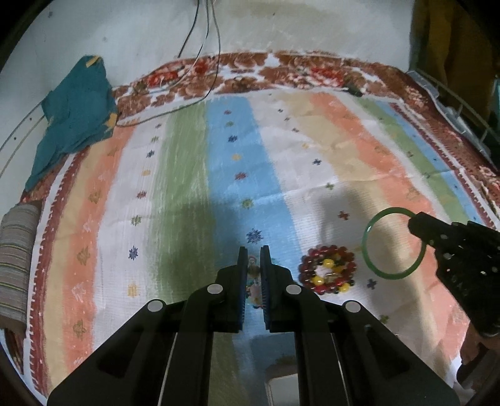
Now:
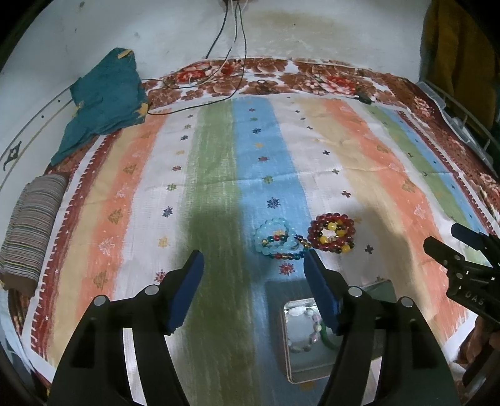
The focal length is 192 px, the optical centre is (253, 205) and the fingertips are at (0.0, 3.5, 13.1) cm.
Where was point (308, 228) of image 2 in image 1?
[299, 266]
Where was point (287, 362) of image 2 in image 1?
out of view
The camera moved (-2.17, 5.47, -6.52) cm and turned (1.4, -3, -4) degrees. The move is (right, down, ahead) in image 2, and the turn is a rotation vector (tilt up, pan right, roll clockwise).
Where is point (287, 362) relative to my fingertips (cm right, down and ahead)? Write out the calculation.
In image 1: out of view, so can't triangulate
Estimated depth: about 13.7 cm
Right of the camera: about 3.2 cm
Down from the camera: about 15.0 cm
Offset = (right, down, depth) - fingertips = (3.2, 15.0, 13.7) - (0.0, 3.5, 13.1) = (3.2, 11.5, 0.6) cm
If I closed now, would that point be between the fingertips? no
